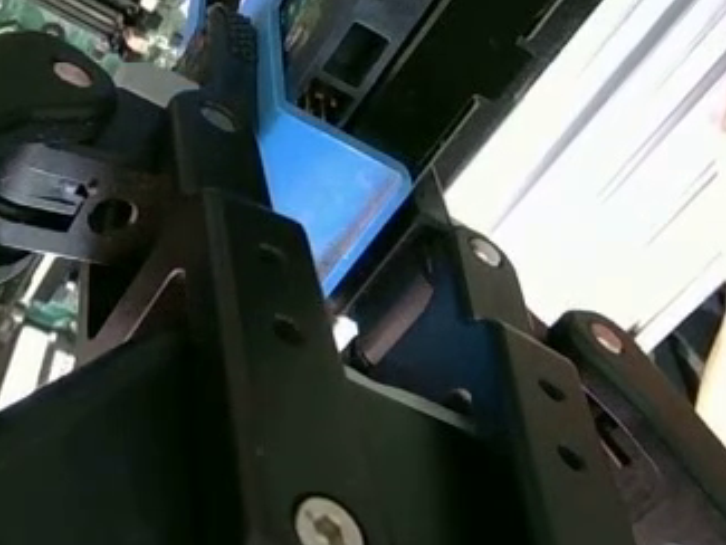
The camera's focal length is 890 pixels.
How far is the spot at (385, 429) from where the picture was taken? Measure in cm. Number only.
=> 9.1
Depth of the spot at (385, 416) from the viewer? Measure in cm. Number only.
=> 9.3
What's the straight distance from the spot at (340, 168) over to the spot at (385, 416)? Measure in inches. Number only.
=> 2.0
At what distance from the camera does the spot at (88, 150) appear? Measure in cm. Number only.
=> 10.3
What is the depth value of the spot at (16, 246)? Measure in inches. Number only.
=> 4.1
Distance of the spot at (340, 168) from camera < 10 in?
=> Yep
